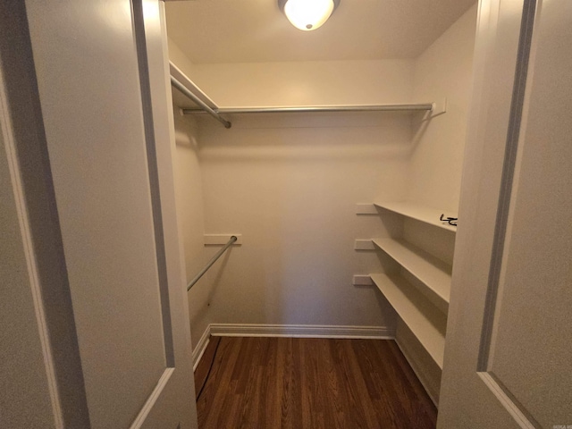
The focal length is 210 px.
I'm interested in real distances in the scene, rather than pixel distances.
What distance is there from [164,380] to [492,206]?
968 mm

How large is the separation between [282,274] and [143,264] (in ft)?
5.06

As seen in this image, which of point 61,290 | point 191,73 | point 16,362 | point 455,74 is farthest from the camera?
point 191,73

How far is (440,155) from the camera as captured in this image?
4.55ft

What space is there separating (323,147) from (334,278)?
3.81 feet

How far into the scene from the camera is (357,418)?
1.30 m

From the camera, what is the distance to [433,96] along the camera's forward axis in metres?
1.44

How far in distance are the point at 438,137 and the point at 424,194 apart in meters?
0.40

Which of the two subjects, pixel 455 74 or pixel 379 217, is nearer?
pixel 455 74

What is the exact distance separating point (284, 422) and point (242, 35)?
246 centimetres

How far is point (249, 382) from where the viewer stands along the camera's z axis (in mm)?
1531

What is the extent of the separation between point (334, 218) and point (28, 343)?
176cm

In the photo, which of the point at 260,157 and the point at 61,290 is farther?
the point at 260,157

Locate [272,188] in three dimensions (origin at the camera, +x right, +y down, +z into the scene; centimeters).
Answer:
(-12, -23, 184)

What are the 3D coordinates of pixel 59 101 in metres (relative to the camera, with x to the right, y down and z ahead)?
(-0.34, -0.17, 0.31)

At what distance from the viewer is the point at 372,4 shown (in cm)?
111

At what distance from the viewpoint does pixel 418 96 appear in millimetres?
1617

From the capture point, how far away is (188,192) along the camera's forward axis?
1.59m

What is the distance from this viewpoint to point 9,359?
10.4 inches

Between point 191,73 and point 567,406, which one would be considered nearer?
point 567,406

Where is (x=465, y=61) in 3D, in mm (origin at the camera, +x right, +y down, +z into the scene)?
(1007, -862, 1181)

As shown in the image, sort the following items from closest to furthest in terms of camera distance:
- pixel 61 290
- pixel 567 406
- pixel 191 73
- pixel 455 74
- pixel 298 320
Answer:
pixel 61 290, pixel 567 406, pixel 455 74, pixel 191 73, pixel 298 320

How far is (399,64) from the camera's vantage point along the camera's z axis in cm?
166
